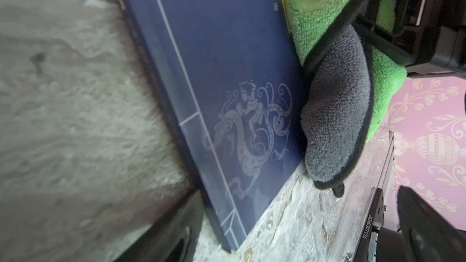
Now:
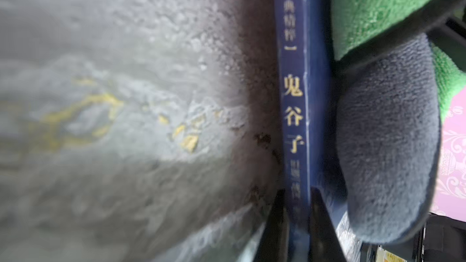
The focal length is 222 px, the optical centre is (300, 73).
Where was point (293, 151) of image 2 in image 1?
moved
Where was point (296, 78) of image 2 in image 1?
moved
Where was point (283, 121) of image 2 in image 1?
moved
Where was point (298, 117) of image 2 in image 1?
moved
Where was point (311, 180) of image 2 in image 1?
moved
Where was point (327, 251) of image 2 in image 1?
on the gripper
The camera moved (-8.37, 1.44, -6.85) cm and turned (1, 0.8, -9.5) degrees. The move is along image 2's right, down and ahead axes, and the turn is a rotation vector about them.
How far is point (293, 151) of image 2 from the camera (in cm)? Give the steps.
Match in image 1: it moved, so can't triangulate
Estimated depth ≈ 7.9 cm
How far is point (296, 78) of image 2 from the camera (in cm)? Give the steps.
Match in image 1: it moved, so can't triangulate
Estimated depth ≈ 7.2 cm
